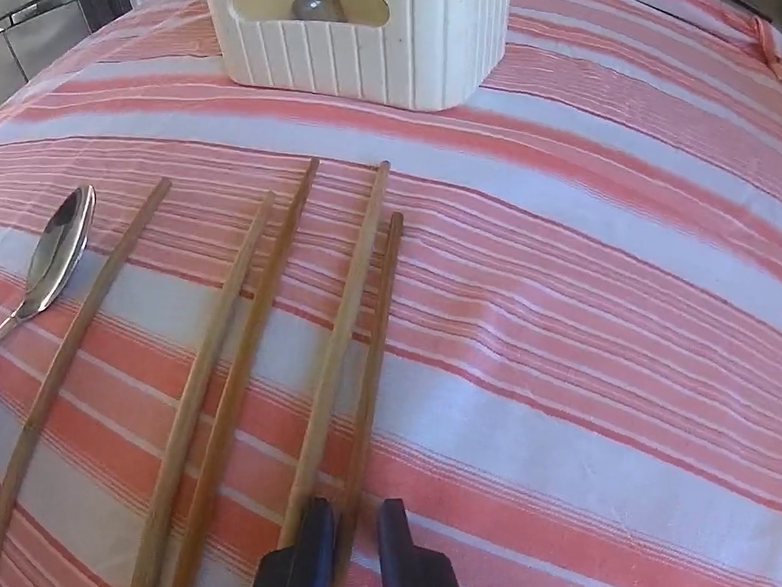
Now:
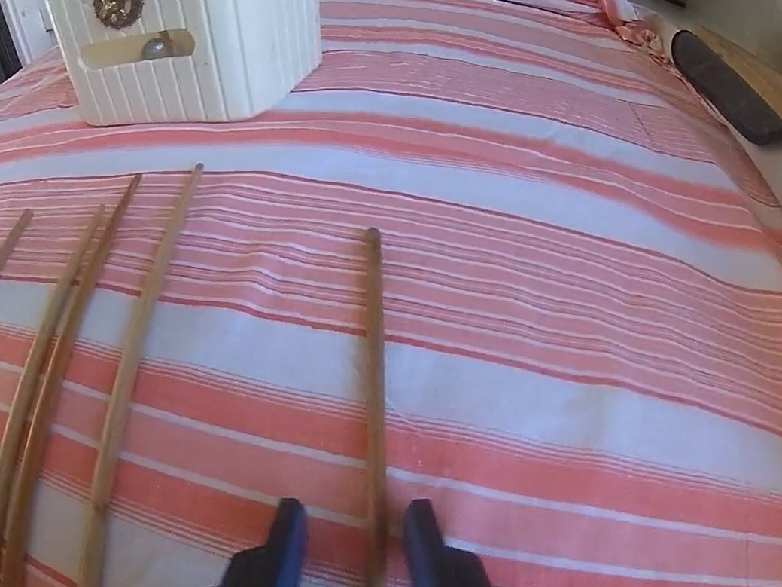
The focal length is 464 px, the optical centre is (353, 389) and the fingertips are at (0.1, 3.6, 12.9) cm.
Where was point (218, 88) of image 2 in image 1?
[409, 70]
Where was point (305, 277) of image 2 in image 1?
[534, 344]
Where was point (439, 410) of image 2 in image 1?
[659, 528]
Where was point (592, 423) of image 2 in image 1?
[770, 551]
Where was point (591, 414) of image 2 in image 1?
[771, 541]
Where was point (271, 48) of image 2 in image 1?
[472, 34]
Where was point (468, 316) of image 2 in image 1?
[688, 422]
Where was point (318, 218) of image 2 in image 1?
[542, 267]
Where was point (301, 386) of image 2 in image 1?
[535, 486]
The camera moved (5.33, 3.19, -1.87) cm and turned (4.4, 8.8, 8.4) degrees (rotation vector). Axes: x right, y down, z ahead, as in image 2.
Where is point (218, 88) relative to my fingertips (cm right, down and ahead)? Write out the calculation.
In image 1: (409, 70)
Lens distortion: too large to triangulate
Depth by eye ≈ 21.6 cm
Right of the camera ≈ -7.7 cm
Down from the camera ≈ -17.2 cm
Offset = (right, down, depth) − fingertips = (-7.7, -17.2, 21.6) − (0.1, 3.6, 12.9) = (-7.8, -20.8, 8.7) cm
Between the fingers? no
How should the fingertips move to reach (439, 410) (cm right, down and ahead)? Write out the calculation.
In image 1: (659, 528)
Lens distortion: too large to triangulate
Depth by eye ≈ 14.2 cm
Right of the camera = (x − centre x) × depth ÷ focal length = (439 − 353) × 14.2 ÷ 464 = 2.6 cm
Down from the camera = (y − centre y) × depth ÷ focal length = (410 − 389) × 14.2 ÷ 464 = 0.6 cm
Offset = (right, down, depth) − fingertips = (2.6, 0.6, 14.2) − (0.1, 3.6, 12.9) = (2.5, -3.0, 1.3) cm
Between the fingers? no
